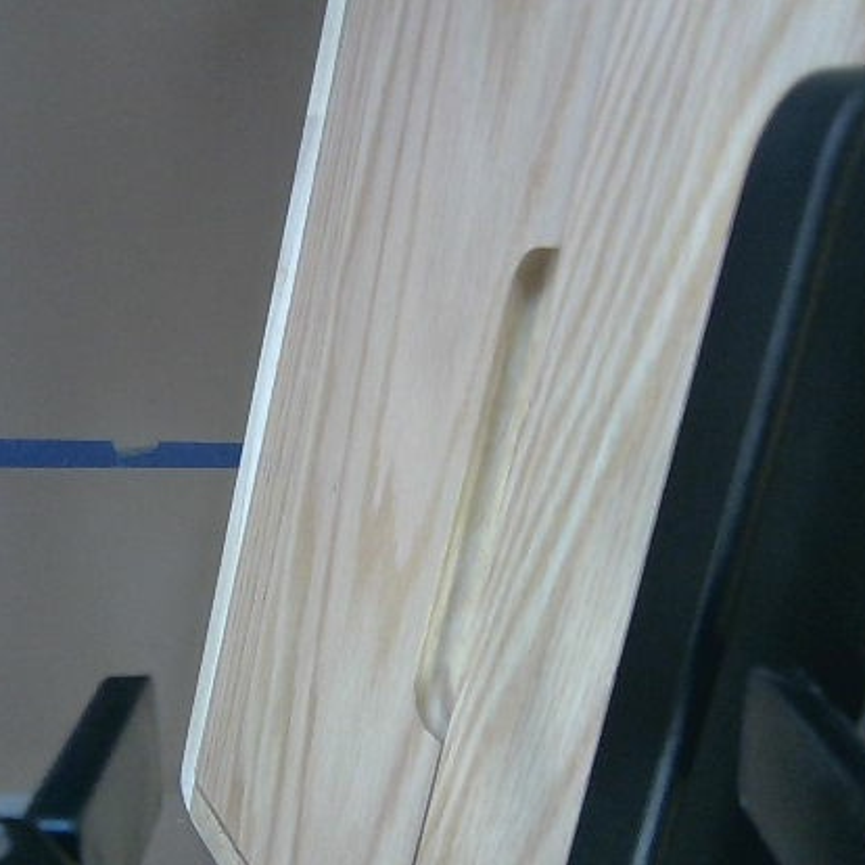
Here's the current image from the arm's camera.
side offset from the gripper to the handle located at [780, 489]: 45mm to the right
Vertical end effector aim correction toward the handle located at [780, 489] (wrist cam): up
